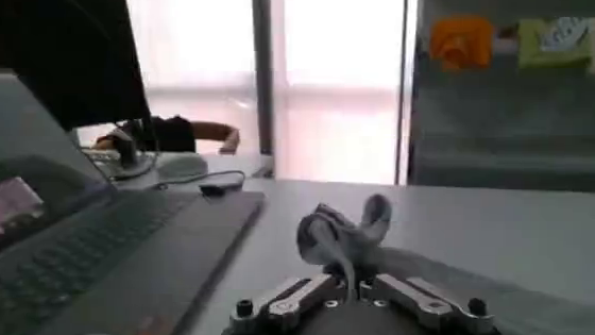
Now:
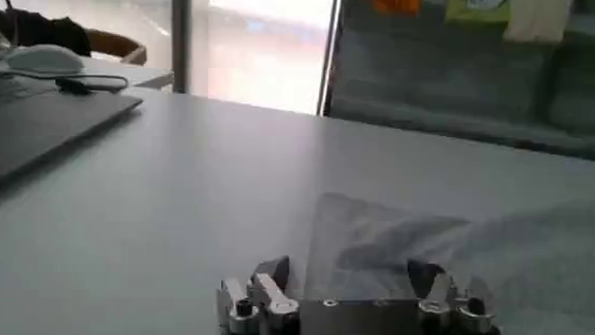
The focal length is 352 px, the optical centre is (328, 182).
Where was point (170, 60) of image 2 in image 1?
[258, 137]
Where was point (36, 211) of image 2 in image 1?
[227, 313]
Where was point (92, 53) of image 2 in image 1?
[197, 141]
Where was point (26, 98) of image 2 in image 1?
[185, 207]
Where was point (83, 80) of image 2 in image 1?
[215, 181]
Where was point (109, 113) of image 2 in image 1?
[247, 212]
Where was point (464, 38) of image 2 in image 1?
[540, 77]
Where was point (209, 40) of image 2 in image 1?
[291, 116]
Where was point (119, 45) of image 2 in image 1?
[218, 131]
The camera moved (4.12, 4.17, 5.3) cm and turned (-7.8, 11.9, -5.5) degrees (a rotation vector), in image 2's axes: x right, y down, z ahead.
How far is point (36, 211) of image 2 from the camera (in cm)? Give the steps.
Match in image 1: (227, 313)
Lens distortion: small
Corrected for the turn = (227, 313) rotated by (7.8, -11.9, 5.5) degrees = (137, 255)
Disparity in x = 137 - 36 = 101 px
Pixels from centre = 137 - 328 = -191 px
Depth = (focal length * move right - pixels from centre * move ahead) / disparity = (352 * 4.12 - (-191) * 5.3) / 101 = (1450.24 - (-1012.3)) / 101 = 2462.54 / 101 = 24.4 cm
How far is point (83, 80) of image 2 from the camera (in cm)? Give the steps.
Match in image 1: (215, 181)
Lens distortion: small
Corrected for the turn = (215, 181) rotated by (7.8, -11.9, 5.5) degrees = (128, 114)
Disparity in x = 128 - 83 = 45 px
Pixels from centre = 128 - 328 = -200 px
Depth = (focal length * move right - pixels from centre * move ahead) / disparity = (352 * 4.12 - (-200) * 5.3) / 45 = (1450.24 - (-1060)) / 45 = 2510.24 / 45 = 55.8 cm
